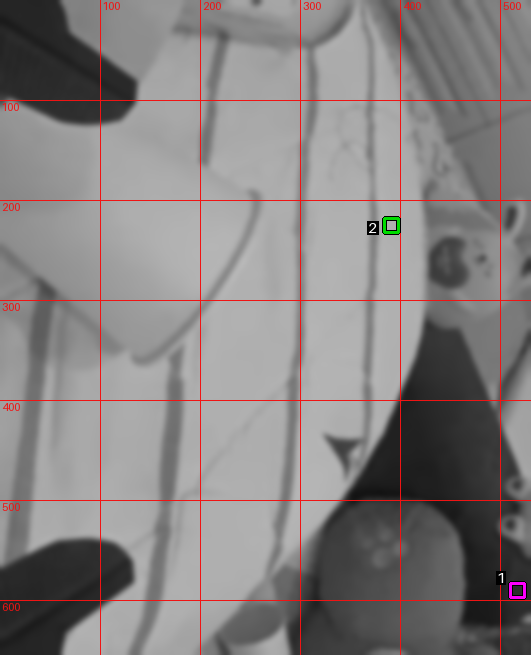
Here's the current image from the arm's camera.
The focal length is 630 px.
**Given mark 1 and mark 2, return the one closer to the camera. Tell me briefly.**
That would be mark 2.

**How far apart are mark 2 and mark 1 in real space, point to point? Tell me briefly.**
They're about 60.2 cm apart.

